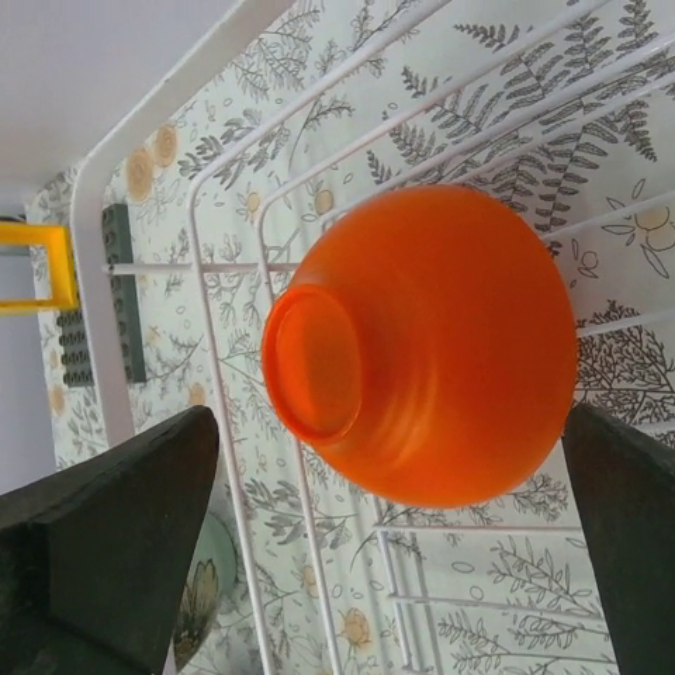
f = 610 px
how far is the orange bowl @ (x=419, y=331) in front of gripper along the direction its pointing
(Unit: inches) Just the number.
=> 1.0
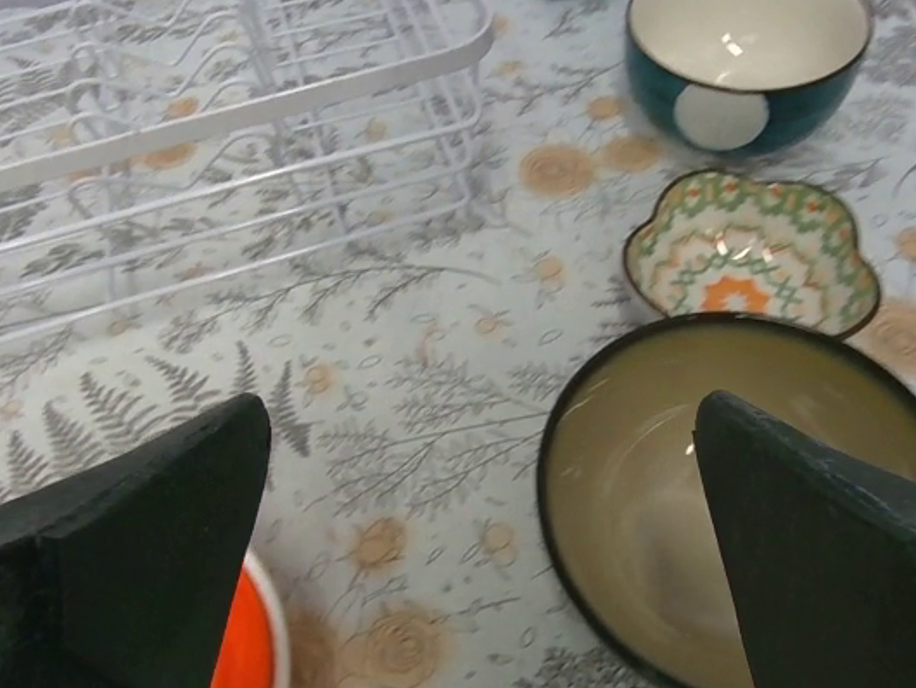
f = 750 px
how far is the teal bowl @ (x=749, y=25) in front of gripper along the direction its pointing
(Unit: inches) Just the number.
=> 11.2
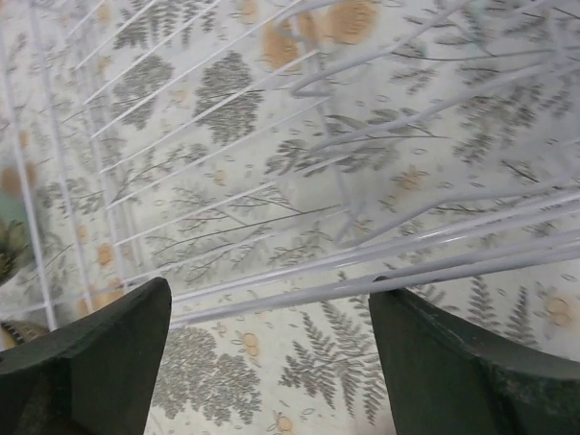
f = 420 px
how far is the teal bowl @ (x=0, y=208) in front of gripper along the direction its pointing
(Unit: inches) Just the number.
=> 6.8
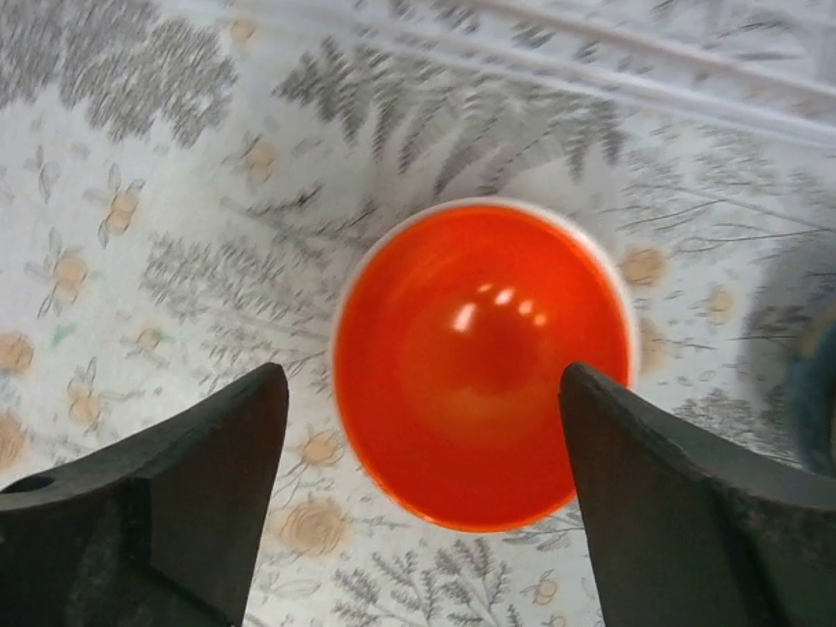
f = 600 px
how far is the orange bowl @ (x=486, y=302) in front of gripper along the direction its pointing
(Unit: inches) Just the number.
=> 3.1
